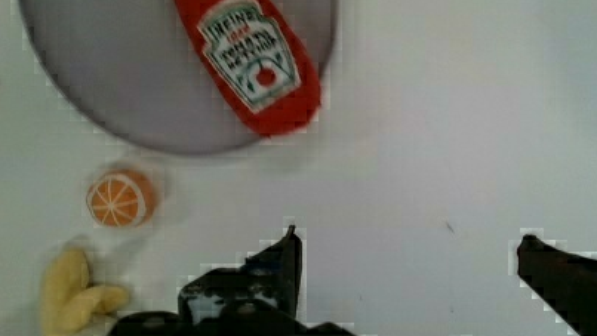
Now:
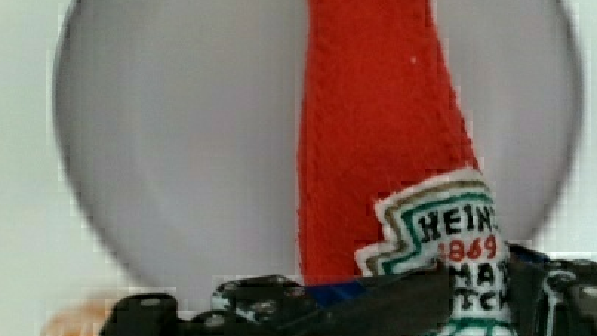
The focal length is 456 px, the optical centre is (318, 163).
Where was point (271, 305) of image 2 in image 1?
on the gripper
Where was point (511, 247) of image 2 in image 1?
on the gripper
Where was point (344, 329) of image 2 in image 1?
on the gripper
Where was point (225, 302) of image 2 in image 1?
on the gripper
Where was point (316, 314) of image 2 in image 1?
on the gripper
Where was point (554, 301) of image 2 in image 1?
on the gripper
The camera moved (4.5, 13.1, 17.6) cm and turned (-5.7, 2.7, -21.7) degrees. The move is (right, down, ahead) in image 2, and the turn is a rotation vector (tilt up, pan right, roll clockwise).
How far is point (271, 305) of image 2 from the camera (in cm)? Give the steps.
Same point in image 1: it moves with the camera, so can't triangulate
Estimated depth ≈ 10.4 cm
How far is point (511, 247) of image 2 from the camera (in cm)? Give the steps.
Same point in image 1: it moves with the camera, so can't triangulate
Estimated depth ≈ 14.5 cm
